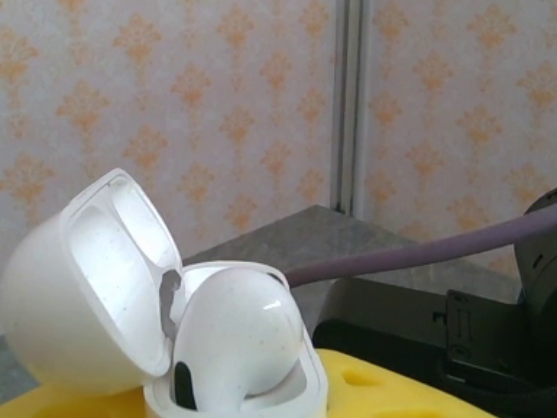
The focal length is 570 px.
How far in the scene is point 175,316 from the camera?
78mm

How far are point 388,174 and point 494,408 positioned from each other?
0.68 meters

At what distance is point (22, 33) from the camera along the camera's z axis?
509 mm

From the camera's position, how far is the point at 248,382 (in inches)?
2.54

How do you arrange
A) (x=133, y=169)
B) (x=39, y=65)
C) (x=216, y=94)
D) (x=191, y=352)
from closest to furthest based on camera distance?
(x=191, y=352) < (x=39, y=65) < (x=133, y=169) < (x=216, y=94)

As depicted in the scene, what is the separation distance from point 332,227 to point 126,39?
397 mm

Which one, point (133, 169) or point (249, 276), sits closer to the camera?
point (249, 276)

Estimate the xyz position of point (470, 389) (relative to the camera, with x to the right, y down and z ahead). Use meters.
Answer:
(0.068, 0.064, 0.212)

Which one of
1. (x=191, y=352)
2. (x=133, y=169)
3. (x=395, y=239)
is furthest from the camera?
(x=395, y=239)

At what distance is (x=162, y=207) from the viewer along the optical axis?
693 mm

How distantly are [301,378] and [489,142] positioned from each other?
73.6 cm

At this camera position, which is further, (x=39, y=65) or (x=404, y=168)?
(x=404, y=168)

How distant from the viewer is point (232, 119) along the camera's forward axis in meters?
0.73

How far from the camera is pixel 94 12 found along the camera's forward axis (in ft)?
1.82

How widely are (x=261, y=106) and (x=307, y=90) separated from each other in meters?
0.09

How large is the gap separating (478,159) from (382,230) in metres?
0.16

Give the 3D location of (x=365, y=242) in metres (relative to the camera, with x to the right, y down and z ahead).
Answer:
(0.116, 0.044, 0.787)

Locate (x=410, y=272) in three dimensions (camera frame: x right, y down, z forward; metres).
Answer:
(0.159, 0.077, 0.716)

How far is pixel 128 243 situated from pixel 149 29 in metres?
0.58

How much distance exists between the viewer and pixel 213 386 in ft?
0.21

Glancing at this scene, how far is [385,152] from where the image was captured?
0.86 meters

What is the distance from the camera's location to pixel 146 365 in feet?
0.20

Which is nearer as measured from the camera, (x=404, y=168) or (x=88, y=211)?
(x=88, y=211)
